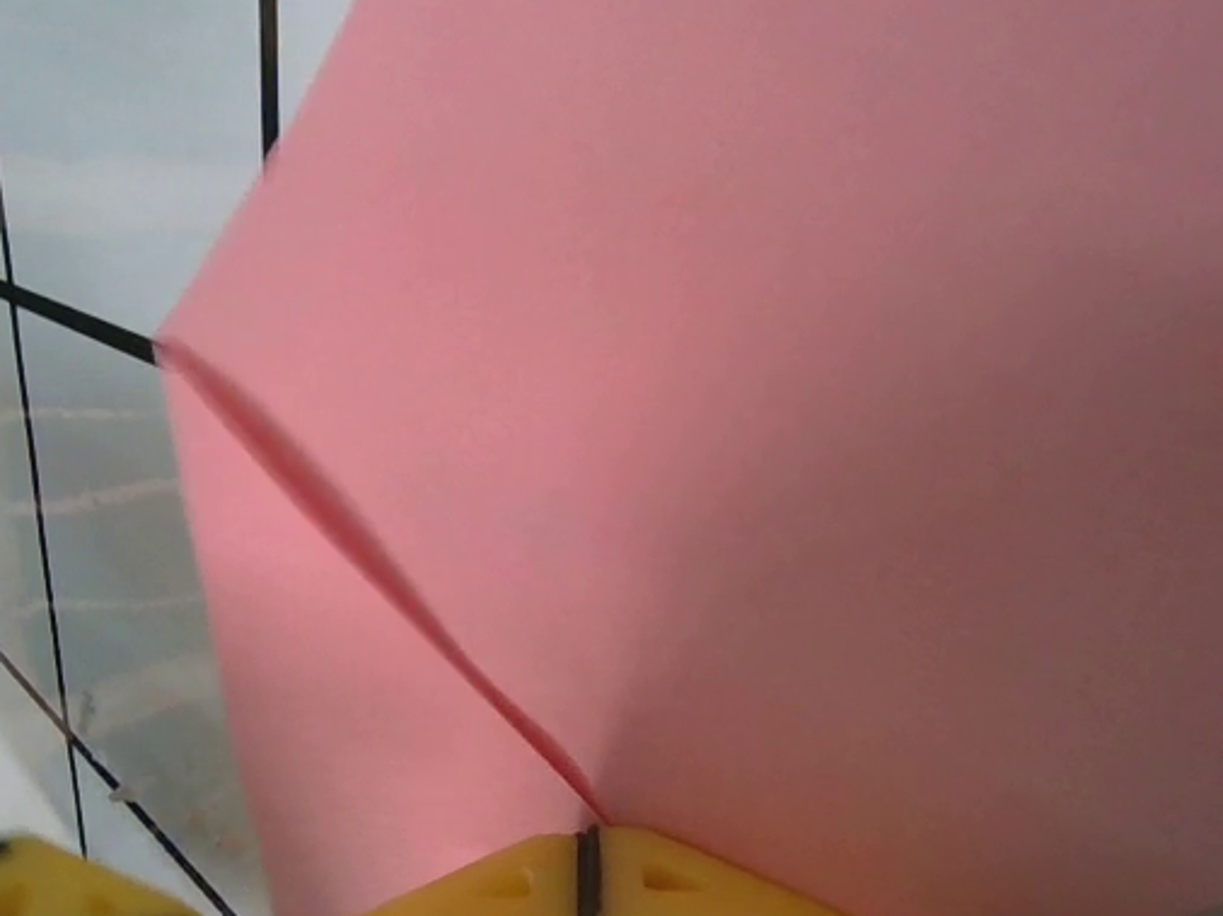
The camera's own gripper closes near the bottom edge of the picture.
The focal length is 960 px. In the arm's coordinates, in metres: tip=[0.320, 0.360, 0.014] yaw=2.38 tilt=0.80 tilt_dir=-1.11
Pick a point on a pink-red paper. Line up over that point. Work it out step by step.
Pink-red paper: at (815, 341)
Spot straight below the gripper: (606, 877)
Offset right in the image ≈ 0.023 m
Offset up in the image ≈ 0.052 m
Image right, in the arm's axes = (cos(yaw), sin(yaw)) = (cos(2.38), sin(2.38)) = (-0.724, 0.690)
Image up, in the arm's axes = (-sin(yaw), cos(yaw)) = (-0.690, -0.724)
Move = offset right × image right + offset up × image up = 0.023 × (-0.724, 0.690) + 0.052 × (-0.690, -0.724) = (-0.053, -0.022) m
New position = tip + move = (0.320, 0.360) + (-0.053, -0.022) = (0.267, 0.338) m
Length of the move = √((-0.053)² + (-0.022)²) = 0.057 m
Lined up to begin with (within 0.02 m)? 0.057 ≥ 0.02, so no
